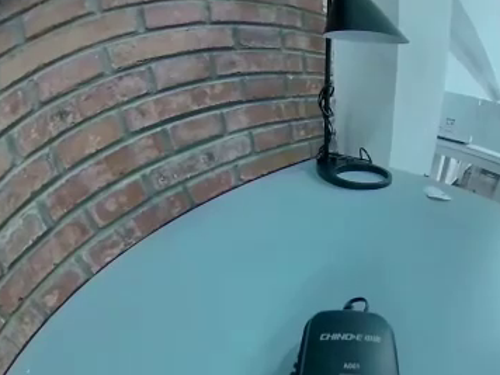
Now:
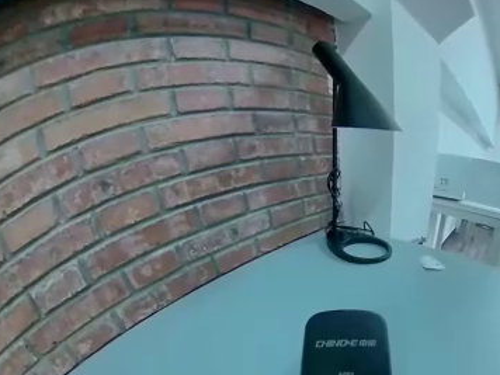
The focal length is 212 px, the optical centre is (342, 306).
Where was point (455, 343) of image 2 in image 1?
[465, 275]
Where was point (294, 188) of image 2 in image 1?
[280, 109]
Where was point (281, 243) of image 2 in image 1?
[265, 171]
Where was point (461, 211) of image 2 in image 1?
[467, 154]
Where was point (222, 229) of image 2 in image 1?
[196, 153]
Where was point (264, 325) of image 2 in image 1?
[240, 251]
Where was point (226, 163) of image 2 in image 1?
[201, 79]
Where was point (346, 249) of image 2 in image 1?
[339, 174]
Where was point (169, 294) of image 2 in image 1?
[137, 230]
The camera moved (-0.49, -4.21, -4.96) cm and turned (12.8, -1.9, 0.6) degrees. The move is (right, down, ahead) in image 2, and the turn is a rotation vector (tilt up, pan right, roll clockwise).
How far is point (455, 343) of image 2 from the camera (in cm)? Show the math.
In image 1: (465, 275)
Lens distortion: too large to triangulate
Depth: about 29.5 cm
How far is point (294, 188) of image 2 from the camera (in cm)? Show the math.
In image 1: (280, 109)
Lens distortion: too large to triangulate
Depth: about 52.9 cm
